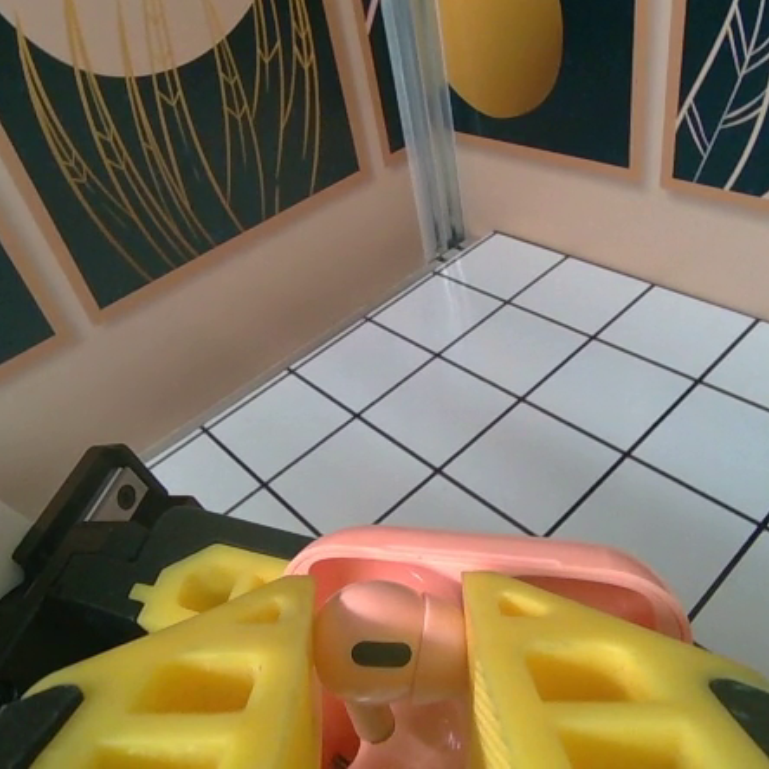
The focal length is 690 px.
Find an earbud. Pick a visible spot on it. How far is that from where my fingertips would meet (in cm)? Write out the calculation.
Where the fingertips would meet: at (388, 613), depth ≈ 9.3 cm
Earbud: at (387, 639), depth ≈ 8.2 cm
Forward = object depth − fingertip depth = 8.2 − 9.3 = -1.1 cm
Right of the fingertips ≈ 0.0 cm
Down from the fingertips ≈ -0.1 cm
Distance = √(forward² + right² + down²) = √((-1.1)² + 0.0² + (-0.1)²) = 1.1 cm
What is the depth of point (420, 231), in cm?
83.1
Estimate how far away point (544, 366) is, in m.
0.601
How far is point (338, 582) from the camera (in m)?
0.104
